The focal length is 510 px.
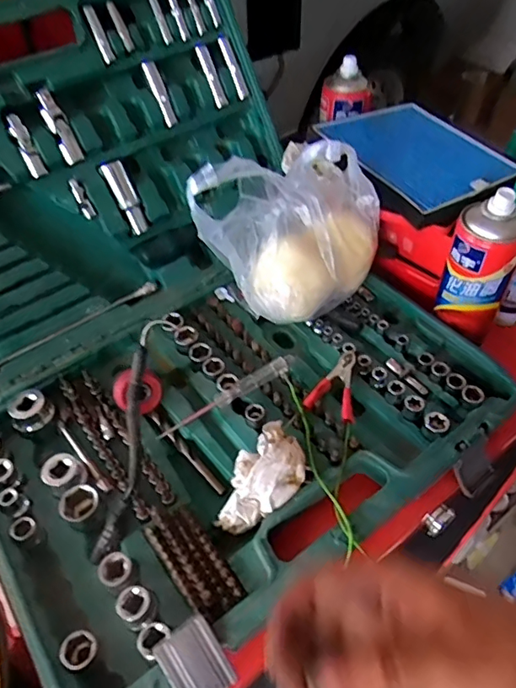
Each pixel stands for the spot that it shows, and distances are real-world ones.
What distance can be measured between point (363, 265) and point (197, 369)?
0.692ft

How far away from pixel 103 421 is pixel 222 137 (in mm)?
356

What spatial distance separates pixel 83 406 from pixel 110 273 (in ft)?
0.511

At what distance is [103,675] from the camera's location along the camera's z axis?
0.363 meters

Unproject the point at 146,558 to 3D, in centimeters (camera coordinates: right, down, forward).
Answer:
(-8.9, 17.1, 40.8)

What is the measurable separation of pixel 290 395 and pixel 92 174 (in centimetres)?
30.9

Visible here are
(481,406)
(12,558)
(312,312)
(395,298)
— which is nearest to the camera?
(12,558)

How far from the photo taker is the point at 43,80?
50.3 centimetres

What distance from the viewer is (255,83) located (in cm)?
60.1

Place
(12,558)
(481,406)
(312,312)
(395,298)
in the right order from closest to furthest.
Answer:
(12,558)
(481,406)
(312,312)
(395,298)

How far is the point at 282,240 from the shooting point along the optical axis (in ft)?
1.649

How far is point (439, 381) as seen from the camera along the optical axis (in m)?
0.497

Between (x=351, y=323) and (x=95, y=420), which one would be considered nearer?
(x=95, y=420)

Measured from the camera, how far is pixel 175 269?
58.9cm

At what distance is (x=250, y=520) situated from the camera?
0.424 m

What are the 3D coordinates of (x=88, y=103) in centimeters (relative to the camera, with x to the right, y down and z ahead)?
(-17.5, -24.9, 52.9)

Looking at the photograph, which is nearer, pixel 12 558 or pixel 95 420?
pixel 12 558

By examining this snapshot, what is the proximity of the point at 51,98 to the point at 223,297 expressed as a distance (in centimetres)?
26.3

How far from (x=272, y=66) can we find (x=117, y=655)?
0.842 meters

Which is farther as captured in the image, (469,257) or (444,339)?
(444,339)

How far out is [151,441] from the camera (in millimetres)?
477

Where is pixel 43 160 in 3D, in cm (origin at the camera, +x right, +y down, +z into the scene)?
(-21.4, -18.3, 51.0)

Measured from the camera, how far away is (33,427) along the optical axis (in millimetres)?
497
